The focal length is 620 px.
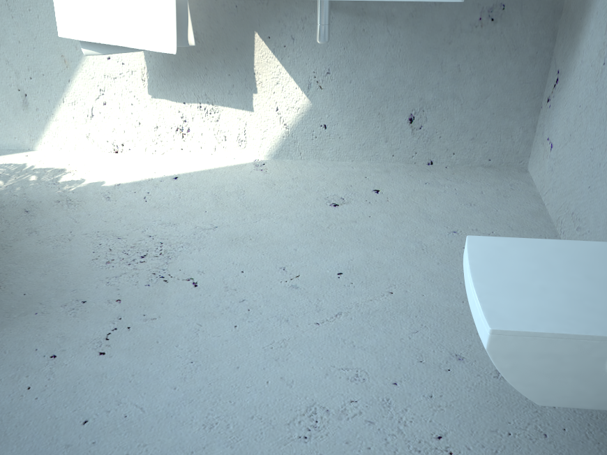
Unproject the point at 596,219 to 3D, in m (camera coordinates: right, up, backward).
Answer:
(0.80, 0.02, -1.70)

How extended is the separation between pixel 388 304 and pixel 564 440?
55 cm

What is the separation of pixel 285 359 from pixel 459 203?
965 mm

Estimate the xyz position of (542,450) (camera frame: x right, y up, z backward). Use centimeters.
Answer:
(50, -46, -129)

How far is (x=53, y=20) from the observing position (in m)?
2.24

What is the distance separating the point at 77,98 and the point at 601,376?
207cm

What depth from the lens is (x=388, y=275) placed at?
1.81m

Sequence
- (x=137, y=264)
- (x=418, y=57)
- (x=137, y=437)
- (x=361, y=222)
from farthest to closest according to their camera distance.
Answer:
1. (x=418, y=57)
2. (x=361, y=222)
3. (x=137, y=264)
4. (x=137, y=437)

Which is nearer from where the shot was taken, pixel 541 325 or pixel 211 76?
pixel 541 325

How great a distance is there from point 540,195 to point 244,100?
1131mm

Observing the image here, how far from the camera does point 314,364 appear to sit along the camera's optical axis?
58.9 inches

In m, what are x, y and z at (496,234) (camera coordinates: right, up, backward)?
(0.62, -0.02, -1.99)

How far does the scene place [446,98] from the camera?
227 cm

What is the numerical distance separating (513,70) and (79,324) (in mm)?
1660

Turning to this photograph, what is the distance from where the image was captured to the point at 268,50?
2.23 meters

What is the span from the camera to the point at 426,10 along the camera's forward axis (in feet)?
6.95

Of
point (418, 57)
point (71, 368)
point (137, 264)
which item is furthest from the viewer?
point (418, 57)

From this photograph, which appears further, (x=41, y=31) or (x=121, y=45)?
(x=41, y=31)

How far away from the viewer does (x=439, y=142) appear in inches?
93.1

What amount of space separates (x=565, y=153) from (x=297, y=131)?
96cm

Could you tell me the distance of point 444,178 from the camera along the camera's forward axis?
7.60 feet

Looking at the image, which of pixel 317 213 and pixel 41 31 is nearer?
pixel 317 213

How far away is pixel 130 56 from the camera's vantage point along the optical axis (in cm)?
229
